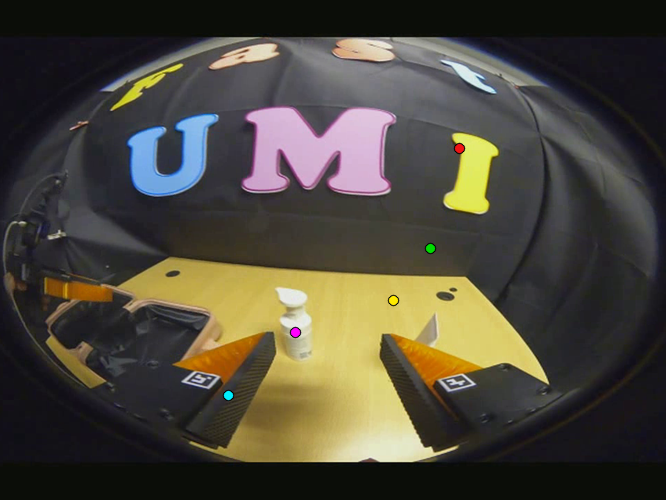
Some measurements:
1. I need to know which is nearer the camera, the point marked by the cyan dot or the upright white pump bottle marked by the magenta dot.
The point marked by the cyan dot
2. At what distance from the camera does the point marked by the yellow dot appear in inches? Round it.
20 inches
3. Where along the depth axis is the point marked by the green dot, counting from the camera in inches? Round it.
24 inches
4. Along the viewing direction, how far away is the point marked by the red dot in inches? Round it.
17 inches
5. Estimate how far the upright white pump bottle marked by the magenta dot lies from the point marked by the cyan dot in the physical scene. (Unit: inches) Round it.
9 inches
